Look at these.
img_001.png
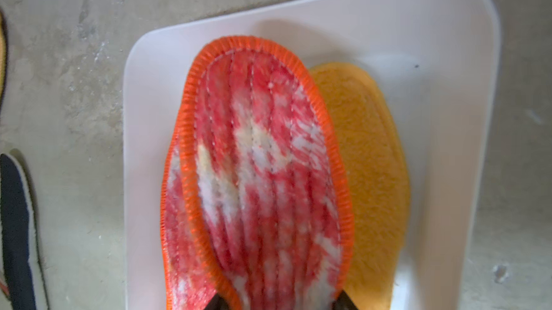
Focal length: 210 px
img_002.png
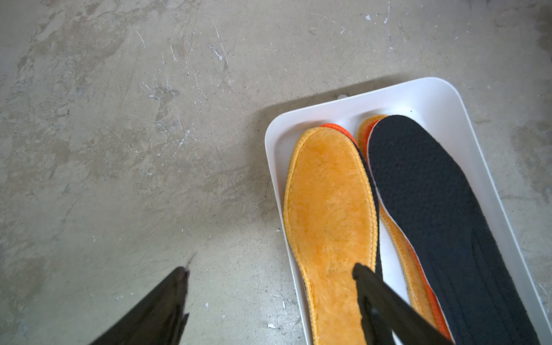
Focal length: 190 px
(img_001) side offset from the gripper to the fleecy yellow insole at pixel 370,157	right: 48 mm
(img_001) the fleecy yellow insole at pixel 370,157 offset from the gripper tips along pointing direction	46 mm
